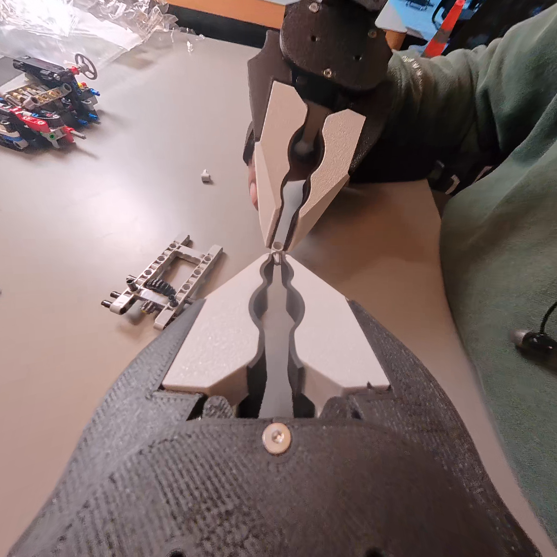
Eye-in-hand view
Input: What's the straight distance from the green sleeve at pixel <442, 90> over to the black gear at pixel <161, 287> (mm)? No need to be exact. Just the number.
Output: 353
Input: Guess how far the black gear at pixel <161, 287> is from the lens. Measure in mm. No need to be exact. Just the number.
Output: 168
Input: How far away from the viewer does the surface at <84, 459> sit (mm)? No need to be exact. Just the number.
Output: 50
